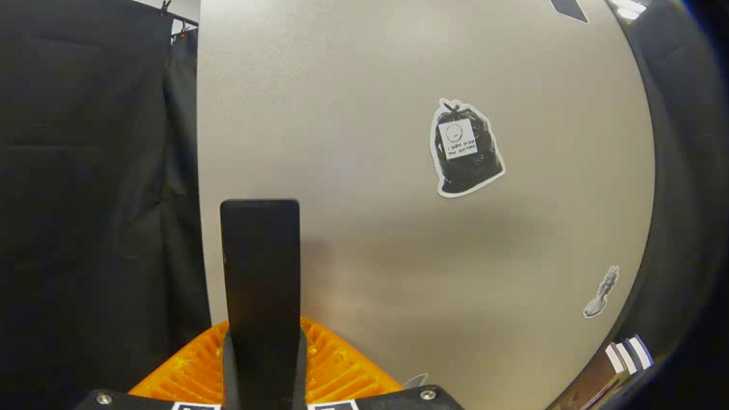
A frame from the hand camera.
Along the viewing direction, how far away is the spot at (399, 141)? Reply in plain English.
Roughly 155 millimeters from the viewpoint.
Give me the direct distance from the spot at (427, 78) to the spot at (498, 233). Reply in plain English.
That's roughly 101 millimeters.
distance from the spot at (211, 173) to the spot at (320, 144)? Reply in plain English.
I'd say 68 millimeters.
